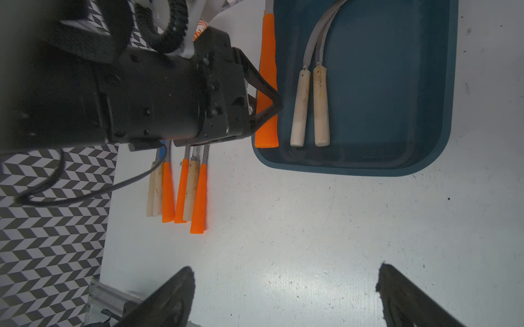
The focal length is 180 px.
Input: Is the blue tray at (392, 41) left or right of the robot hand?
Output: right
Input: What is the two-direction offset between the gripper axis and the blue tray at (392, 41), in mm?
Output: right by 179, up by 123
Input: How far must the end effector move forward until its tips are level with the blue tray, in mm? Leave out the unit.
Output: 266
